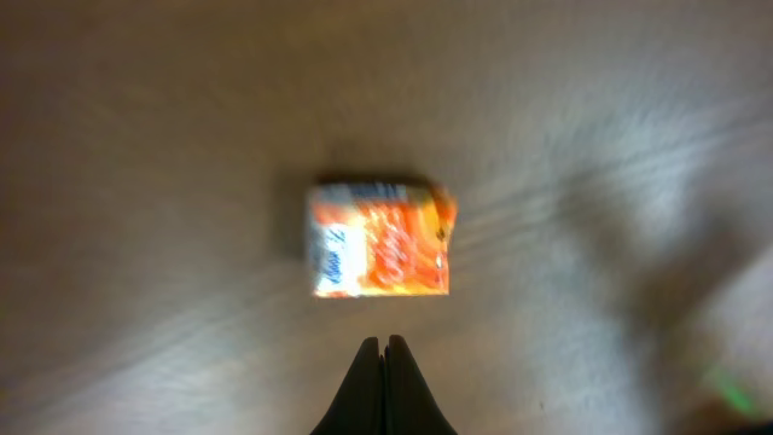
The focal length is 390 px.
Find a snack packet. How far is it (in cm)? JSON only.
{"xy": [379, 222], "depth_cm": 18.7}
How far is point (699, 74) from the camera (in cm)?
20.9
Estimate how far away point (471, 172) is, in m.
0.21
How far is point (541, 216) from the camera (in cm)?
23.2
